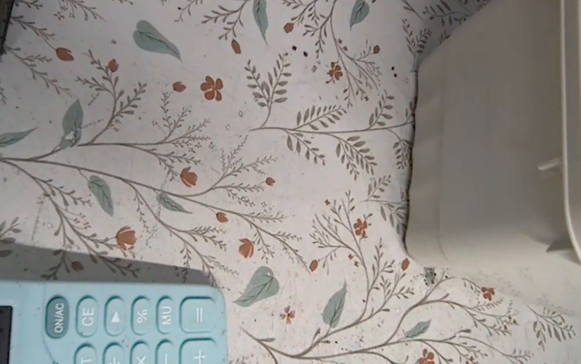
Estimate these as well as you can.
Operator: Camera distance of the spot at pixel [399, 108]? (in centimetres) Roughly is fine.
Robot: Around 40 centimetres.
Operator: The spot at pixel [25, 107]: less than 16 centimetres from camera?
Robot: No.
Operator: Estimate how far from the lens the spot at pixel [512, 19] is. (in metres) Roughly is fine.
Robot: Around 0.32 metres.
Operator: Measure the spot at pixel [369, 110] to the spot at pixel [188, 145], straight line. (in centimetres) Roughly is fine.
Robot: Around 16 centimetres.
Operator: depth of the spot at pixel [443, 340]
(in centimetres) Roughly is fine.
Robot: Around 37 centimetres.
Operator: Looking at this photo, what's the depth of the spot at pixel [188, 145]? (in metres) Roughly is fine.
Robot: Around 0.29 metres.
